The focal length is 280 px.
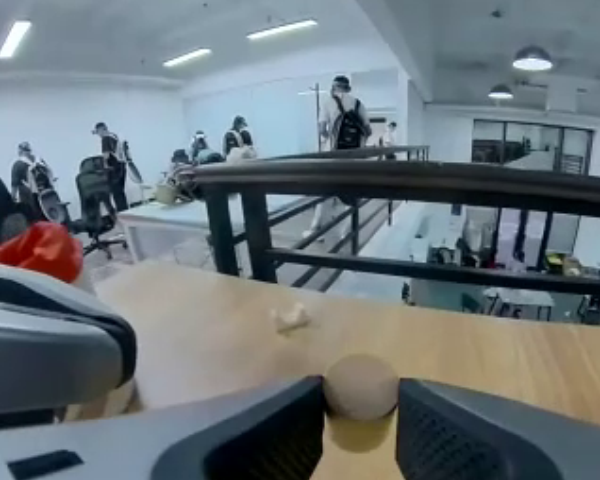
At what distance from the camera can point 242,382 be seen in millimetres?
387

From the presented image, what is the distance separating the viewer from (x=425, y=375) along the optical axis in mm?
349

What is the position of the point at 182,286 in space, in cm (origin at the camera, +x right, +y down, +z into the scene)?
(-29.2, 11.1, 69.5)

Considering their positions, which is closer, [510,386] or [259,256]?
[510,386]

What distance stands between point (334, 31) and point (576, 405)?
5.56 meters

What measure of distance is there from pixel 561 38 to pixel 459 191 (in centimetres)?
547.8

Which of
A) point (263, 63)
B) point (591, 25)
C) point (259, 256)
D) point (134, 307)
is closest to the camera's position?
point (134, 307)

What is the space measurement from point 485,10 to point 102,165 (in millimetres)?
5380

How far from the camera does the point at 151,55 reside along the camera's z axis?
503.2 cm

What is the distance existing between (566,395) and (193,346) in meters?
0.58

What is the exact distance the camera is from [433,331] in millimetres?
433

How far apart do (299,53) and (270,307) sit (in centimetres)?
550.8

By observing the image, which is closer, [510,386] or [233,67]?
[510,386]

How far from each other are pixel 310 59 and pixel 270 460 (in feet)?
18.84

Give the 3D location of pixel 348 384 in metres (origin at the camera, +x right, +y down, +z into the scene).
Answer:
(0.017, 0.055, 0.100)

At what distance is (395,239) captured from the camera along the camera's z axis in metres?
2.74

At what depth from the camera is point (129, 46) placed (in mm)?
4608

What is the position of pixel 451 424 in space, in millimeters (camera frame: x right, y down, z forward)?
(38, 50, 60)

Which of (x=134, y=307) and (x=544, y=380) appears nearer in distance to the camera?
(x=544, y=380)

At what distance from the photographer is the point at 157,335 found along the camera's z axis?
1.677 feet

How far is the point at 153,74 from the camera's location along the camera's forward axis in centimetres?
520.2

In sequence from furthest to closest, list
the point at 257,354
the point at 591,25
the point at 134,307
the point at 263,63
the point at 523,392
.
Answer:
1. the point at 263,63
2. the point at 591,25
3. the point at 134,307
4. the point at 257,354
5. the point at 523,392

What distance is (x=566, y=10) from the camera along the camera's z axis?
2.15 metres
